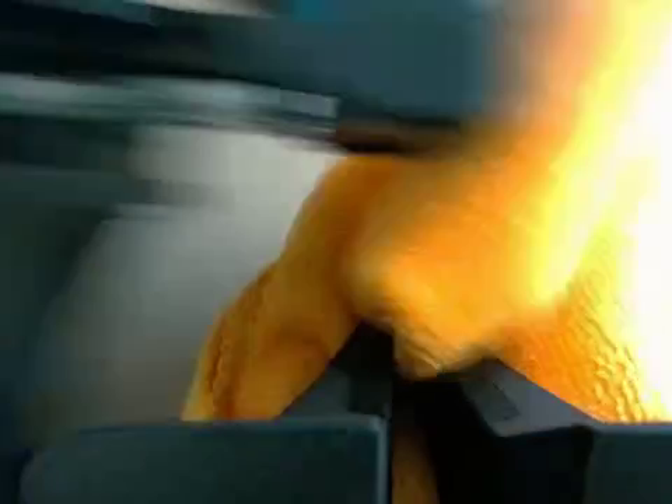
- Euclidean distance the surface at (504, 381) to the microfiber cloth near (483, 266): 2.2 centimeters
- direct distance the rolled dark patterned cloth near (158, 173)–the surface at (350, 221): Not in frame
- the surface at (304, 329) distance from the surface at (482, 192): 4.3 centimeters
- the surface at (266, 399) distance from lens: 8.9 centimeters
